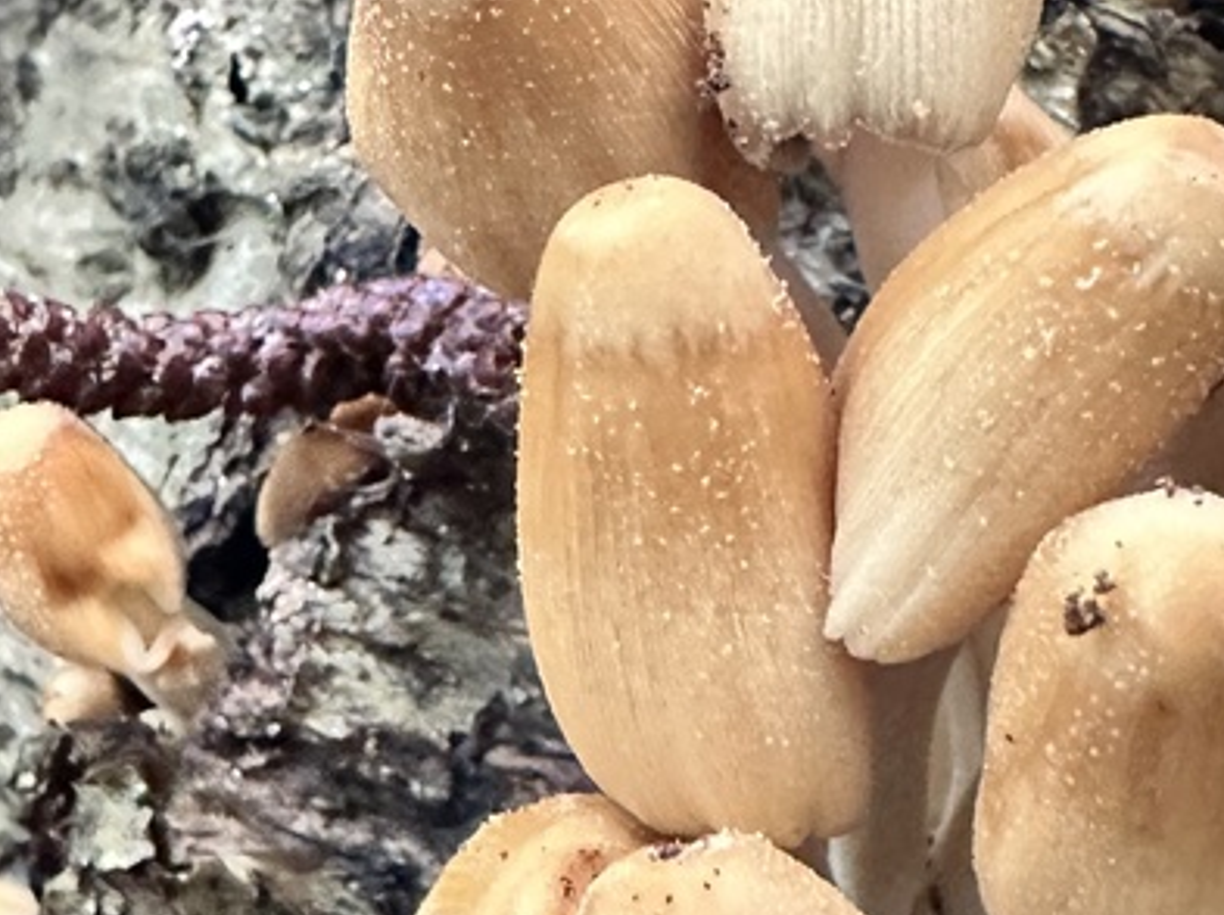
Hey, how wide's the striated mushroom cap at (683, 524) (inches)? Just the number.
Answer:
0.5
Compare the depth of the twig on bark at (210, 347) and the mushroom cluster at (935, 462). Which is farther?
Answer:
twig on bark
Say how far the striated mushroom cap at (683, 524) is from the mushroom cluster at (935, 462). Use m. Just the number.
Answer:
0.010
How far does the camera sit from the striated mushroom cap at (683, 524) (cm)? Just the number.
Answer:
14.7
